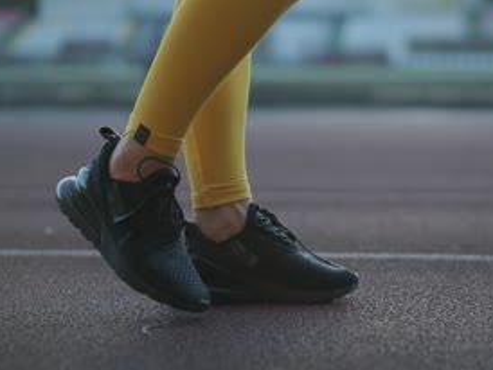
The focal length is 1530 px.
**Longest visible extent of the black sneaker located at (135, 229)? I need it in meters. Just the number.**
0.26

